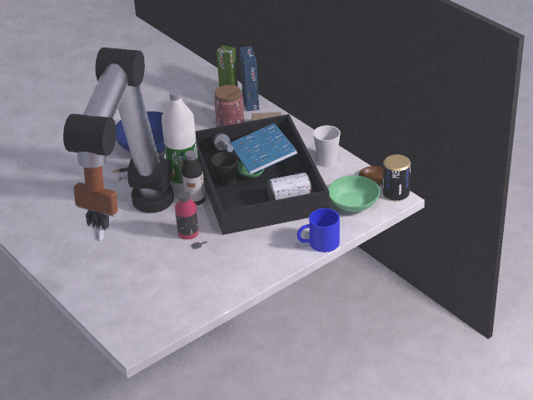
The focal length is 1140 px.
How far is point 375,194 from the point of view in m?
3.135

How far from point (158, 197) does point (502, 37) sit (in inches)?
40.87

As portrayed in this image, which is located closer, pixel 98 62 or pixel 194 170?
pixel 98 62

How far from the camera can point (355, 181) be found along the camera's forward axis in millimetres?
3177

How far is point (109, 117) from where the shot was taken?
2.683m

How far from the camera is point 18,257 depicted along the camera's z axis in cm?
302.7

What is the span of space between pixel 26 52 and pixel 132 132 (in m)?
1.092

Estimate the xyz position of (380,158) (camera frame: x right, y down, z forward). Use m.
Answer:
(0.379, -0.137, 3.808)

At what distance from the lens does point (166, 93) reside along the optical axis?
11.939 feet

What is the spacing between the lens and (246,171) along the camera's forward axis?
327.7 cm

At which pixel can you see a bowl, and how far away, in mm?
(354, 192), 3174 mm

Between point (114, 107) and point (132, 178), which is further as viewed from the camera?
point (132, 178)

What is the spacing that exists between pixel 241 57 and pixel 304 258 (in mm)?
785

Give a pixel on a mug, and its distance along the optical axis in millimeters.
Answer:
(322, 230), 2944 millimeters

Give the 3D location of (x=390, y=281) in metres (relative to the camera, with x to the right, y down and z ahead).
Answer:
(0.432, 0.284, 3.993)

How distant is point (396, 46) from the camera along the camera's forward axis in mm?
3491

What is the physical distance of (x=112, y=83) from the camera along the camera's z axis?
8.964 feet

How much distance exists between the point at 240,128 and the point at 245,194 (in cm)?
25.1

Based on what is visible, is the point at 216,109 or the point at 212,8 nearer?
the point at 216,109
